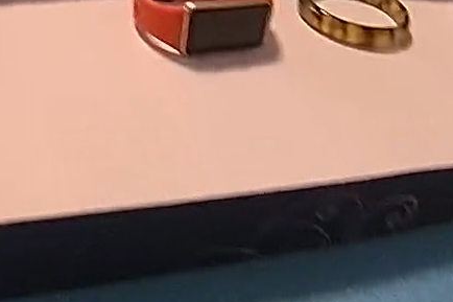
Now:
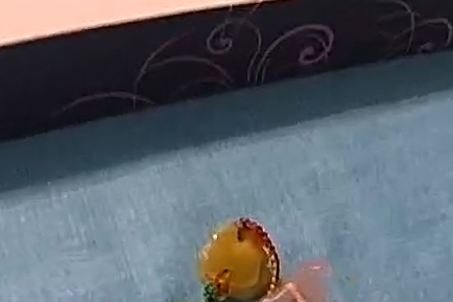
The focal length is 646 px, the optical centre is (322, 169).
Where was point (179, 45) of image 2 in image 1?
[294, 212]
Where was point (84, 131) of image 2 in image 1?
[202, 278]
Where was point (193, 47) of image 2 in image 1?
[305, 214]
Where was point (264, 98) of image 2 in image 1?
[355, 256]
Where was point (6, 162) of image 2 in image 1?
out of view
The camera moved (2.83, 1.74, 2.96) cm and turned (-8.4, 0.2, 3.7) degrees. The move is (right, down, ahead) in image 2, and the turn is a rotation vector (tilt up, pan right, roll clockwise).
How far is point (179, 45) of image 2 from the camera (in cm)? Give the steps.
Match in image 1: (294, 212)
Lens distortion: too large to triangulate
Estimated depth ≈ 16.3 cm
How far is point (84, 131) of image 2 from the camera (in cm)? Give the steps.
Match in image 1: (202, 278)
Lens distortion: too large to triangulate
Estimated depth ≈ 16.4 cm
